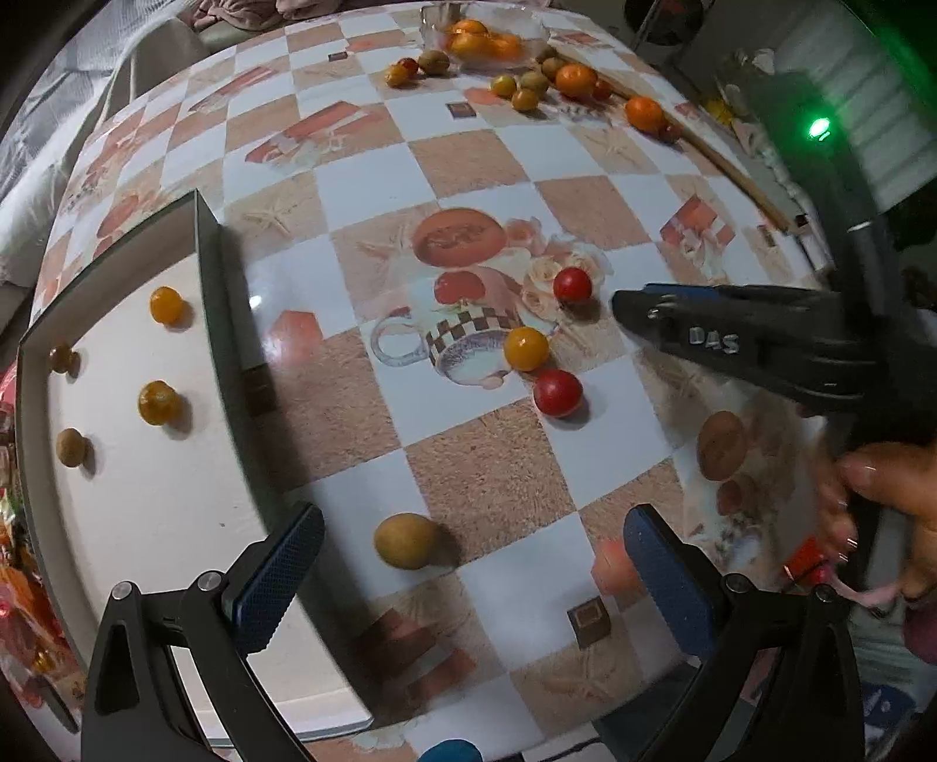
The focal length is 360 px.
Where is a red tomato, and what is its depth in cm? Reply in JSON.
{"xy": [557, 390], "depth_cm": 16.0}
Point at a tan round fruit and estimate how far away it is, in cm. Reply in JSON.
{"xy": [404, 538], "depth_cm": 13.4}
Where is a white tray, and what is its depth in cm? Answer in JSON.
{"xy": [170, 506], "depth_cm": 13.4}
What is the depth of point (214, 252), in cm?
15.6
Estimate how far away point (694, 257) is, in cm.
21.5
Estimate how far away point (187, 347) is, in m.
0.15
